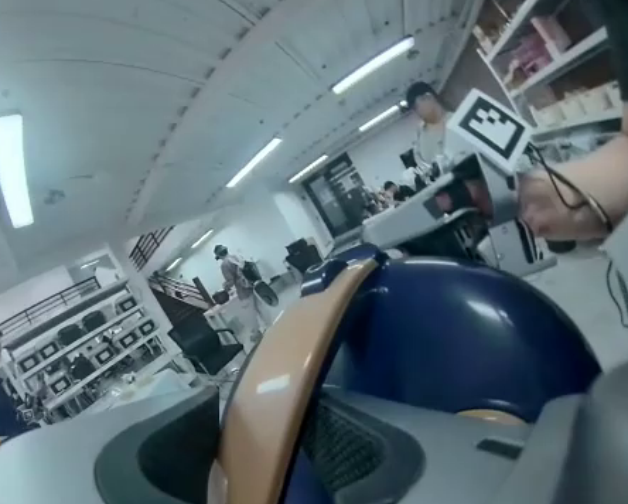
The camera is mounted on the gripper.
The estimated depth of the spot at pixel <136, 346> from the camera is 189.6 centimetres.
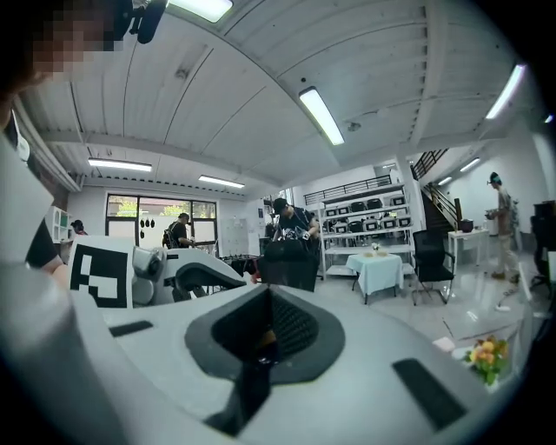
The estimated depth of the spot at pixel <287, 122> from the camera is 170.7 centimetres.
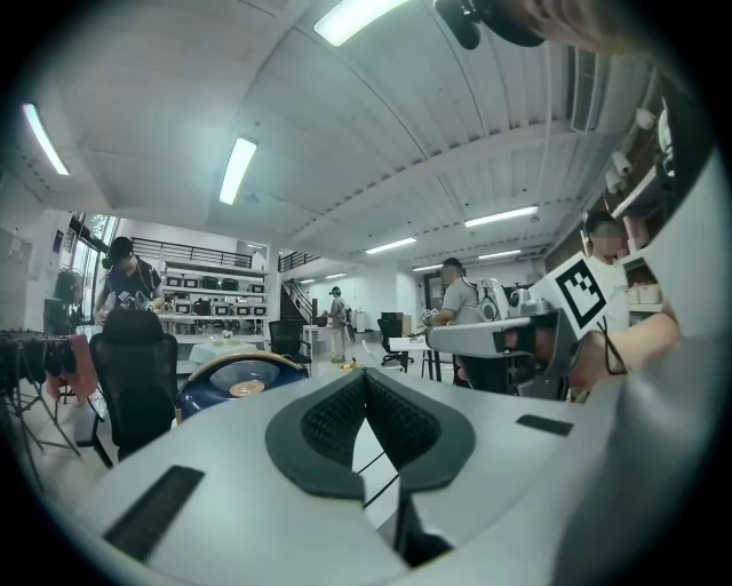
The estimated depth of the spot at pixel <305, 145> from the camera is 148.5 centimetres.
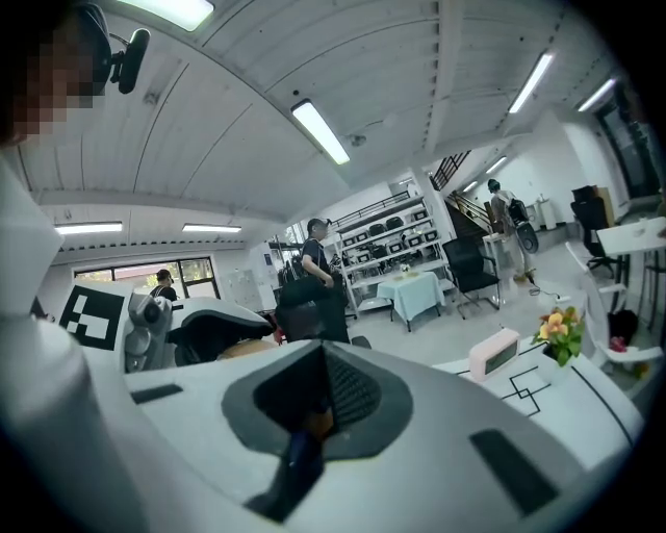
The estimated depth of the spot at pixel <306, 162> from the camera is 221.0 centimetres.
